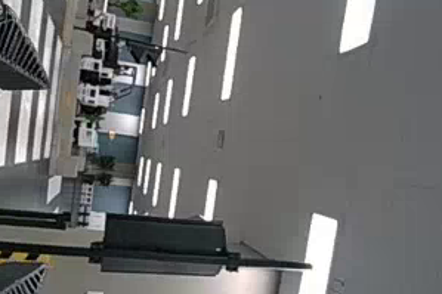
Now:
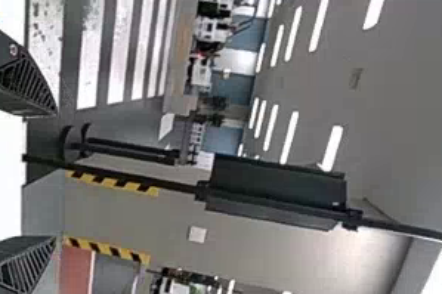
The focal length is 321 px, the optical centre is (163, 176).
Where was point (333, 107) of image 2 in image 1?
[207, 163]
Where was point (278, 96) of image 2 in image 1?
[161, 155]
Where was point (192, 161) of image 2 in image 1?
[84, 223]
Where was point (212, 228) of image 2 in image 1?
[109, 290]
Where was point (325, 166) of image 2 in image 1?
[207, 216]
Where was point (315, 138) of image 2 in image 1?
[196, 191]
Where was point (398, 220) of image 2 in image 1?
[267, 257]
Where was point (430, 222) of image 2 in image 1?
[291, 255]
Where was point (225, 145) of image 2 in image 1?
[116, 203]
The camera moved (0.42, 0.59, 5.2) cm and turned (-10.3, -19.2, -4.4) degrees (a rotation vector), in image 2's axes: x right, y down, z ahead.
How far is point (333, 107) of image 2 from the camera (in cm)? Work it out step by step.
In image 1: (207, 163)
Lens distortion: small
Corrected for the turn = (207, 163) rotated by (10.3, 19.2, 4.4) degrees = (333, 107)
Shift in x = 333 - 333 = 0 px, too small to triangulate
Depth by eye ≈ 439.5 cm
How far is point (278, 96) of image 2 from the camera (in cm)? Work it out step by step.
In image 1: (161, 155)
Lens distortion: small
Corrected for the turn = (161, 155) rotated by (10.3, 19.2, 4.4) degrees = (279, 97)
Shift in x = 279 - 278 = 1 px, too small to triangulate
Depth by eye ≈ 818.5 cm
